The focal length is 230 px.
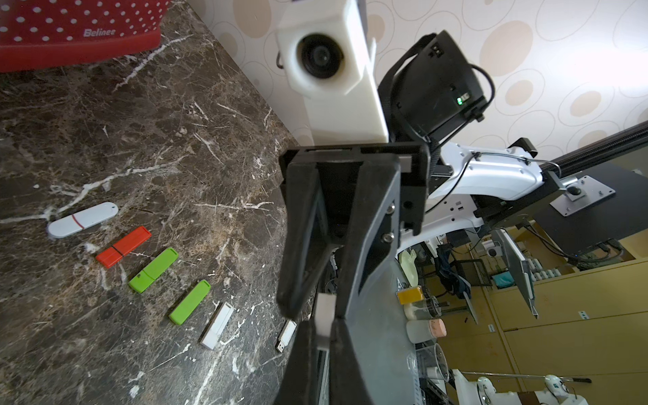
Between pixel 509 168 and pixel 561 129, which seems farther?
pixel 561 129

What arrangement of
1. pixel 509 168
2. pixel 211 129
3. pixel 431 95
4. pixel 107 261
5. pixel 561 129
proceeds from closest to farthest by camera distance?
1. pixel 431 95
2. pixel 107 261
3. pixel 509 168
4. pixel 211 129
5. pixel 561 129

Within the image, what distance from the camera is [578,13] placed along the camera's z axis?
49.5 centimetres

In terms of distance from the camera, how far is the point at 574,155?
0.647m

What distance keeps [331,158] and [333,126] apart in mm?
19

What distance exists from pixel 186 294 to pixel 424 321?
751 mm

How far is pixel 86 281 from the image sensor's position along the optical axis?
235mm

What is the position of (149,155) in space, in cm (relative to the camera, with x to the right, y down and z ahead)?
(-25.9, -6.5, 33.5)

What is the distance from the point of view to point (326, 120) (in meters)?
0.140

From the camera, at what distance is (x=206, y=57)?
522mm

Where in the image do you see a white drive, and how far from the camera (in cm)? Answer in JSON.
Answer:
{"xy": [324, 316], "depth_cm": 9.2}

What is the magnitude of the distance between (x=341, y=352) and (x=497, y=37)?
735mm

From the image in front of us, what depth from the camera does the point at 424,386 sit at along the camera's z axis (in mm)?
715

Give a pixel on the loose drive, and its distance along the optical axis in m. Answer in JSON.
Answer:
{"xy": [286, 335], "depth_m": 0.394}

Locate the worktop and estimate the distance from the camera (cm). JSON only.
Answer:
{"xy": [157, 122], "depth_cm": 36.7}

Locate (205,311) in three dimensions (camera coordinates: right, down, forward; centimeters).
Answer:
(-16.5, 14.1, 31.4)

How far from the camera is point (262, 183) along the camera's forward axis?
19.92 inches

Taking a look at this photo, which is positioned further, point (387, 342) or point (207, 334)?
point (387, 342)

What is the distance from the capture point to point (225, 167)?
17.39 inches

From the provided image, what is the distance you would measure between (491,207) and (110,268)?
0.557 meters
